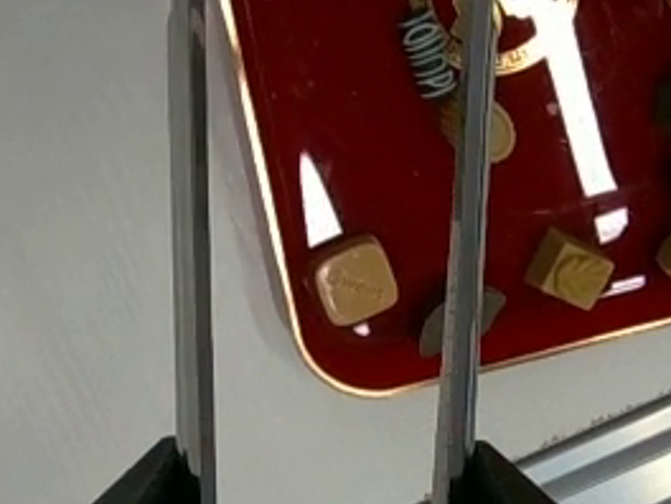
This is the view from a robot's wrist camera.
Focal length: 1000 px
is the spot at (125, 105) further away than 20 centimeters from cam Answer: Yes.
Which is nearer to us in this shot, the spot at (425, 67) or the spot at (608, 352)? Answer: spot at (425, 67)
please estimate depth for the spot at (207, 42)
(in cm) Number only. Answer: 30.4
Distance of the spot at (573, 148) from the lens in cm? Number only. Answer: 33.3
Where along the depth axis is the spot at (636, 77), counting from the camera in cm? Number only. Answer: 33.1
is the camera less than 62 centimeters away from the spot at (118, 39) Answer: Yes.
